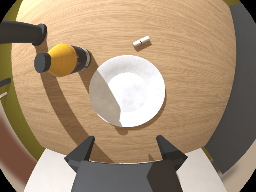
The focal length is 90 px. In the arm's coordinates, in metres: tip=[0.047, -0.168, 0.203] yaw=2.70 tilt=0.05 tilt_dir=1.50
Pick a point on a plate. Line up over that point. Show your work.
Plate: at (127, 90)
Going straight down, the gripper lands at: (124, 90)
Offset right in the image: about 0.008 m
Offset up in the image: about -0.002 m
Image right, in the arm's axes = (cos(yaw), sin(yaw)) = (cos(2.70), sin(2.70)) = (-0.904, 0.427)
Image up, in the arm's axes = (-sin(yaw), cos(yaw)) = (-0.427, -0.904)
Move = offset right * image right + offset up * image up = 0.008 * (-0.904, 0.427) + (-0.002) * (-0.427, -0.904) = (-0.006, 0.005) m
Goal = tip + move = (0.047, -0.168) + (-0.006, 0.005) = (0.041, -0.163) m
Distance to move = sqrt((-0.006)^2 + 0.005^2) = 0.008 m
Lined up already (within 0.02 m)? 0.008 < 0.02, so yes
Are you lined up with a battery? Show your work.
Battery: at (140, 41)
Going straight down, the gripper lands at: (124, 90)
Offset right in the image: about 0.045 m
Offset up in the image: about 0.143 m
Image right, in the arm's axes = (cos(yaw), sin(yaw)) = (cos(2.70), sin(2.70)) = (-0.904, 0.427)
Image up, in the arm's axes = (-sin(yaw), cos(yaw)) = (-0.427, -0.904)
Move = offset right * image right + offset up * image up = 0.045 * (-0.904, 0.427) + 0.143 * (-0.427, -0.904) = (-0.102, -0.110) m
Goal = tip + move = (0.047, -0.168) + (-0.102, -0.110) = (-0.055, -0.278) m
Distance to move = sqrt((-0.102)^2 + (-0.110)^2) = 0.150 m
Lined up (within 0.02 m)? 0.150 >= 0.02, so no
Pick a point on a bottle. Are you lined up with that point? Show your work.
Bottle: at (63, 60)
Going straight down, the gripper lands at: (124, 90)
Offset right in the image: about -0.099 m
Offset up in the image: about 0.096 m
Image right, in the arm's axes = (cos(yaw), sin(yaw)) = (cos(2.70), sin(2.70)) = (-0.904, 0.427)
Image up, in the arm's axes = (-sin(yaw), cos(yaw)) = (-0.427, -0.904)
Move = offset right * image right + offset up * image up = -0.099 * (-0.904, 0.427) + 0.096 * (-0.427, -0.904) = (0.049, -0.129) m
Goal = tip + move = (0.047, -0.168) + (0.049, -0.129) = (0.096, -0.297) m
Distance to move = sqrt(0.049^2 + (-0.129)^2) = 0.138 m
Lined up (within 0.02 m)? 0.138 >= 0.02, so no
